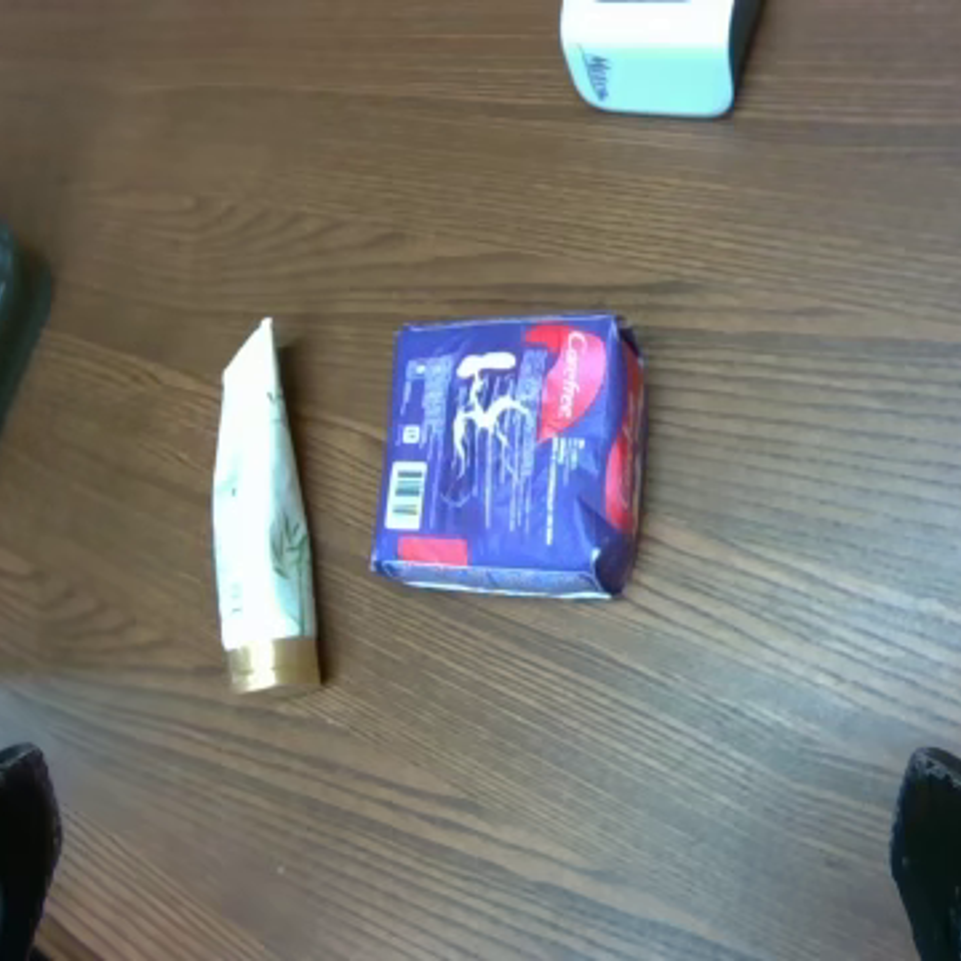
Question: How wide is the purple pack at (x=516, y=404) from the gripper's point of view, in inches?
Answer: about 4.9 inches

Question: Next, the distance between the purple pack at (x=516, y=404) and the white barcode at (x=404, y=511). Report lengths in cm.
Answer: about 7.6 centimetres

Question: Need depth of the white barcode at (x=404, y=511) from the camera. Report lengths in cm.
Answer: about 42.1 centimetres

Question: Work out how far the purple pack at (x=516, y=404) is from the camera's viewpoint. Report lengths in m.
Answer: about 0.400 metres

